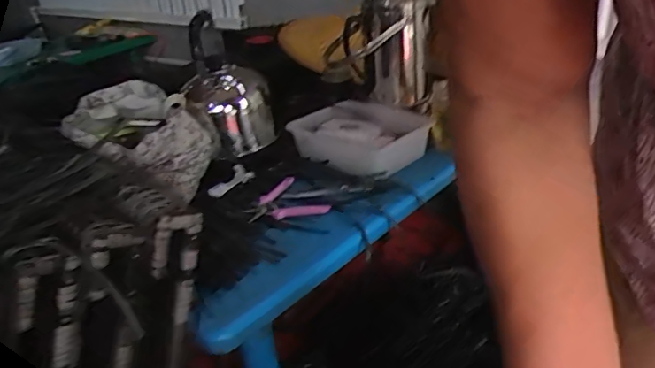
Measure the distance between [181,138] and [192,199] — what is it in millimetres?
120

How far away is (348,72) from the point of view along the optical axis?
50.08 inches

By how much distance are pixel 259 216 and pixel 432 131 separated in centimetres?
40.7

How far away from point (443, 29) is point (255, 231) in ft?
2.187

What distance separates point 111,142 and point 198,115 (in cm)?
20.6

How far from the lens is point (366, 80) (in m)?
1.304

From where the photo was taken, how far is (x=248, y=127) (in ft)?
4.325

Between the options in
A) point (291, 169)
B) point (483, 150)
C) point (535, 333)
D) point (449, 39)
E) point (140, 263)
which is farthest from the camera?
point (449, 39)

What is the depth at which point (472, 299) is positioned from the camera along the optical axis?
1291 mm

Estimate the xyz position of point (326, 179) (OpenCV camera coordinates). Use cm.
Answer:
(-0.3, -1.0, 105.3)

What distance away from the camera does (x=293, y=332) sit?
1.445 m

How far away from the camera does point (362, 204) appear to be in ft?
3.163

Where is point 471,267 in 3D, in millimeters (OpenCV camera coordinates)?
(372, 216, 1352)

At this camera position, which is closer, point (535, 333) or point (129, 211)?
point (535, 333)

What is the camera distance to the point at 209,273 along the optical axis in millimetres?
785

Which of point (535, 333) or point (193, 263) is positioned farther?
point (193, 263)

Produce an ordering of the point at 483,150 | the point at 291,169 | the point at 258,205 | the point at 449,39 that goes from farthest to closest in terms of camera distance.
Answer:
1. the point at 449,39
2. the point at 291,169
3. the point at 258,205
4. the point at 483,150

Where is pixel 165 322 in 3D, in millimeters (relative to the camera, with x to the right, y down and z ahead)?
(-220, 188, 708)

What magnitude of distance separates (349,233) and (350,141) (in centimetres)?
32.3

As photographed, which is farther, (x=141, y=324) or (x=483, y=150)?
(x=141, y=324)

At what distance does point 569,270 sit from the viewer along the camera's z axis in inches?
11.35

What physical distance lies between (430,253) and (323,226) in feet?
2.370

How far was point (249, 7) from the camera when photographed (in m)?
2.403
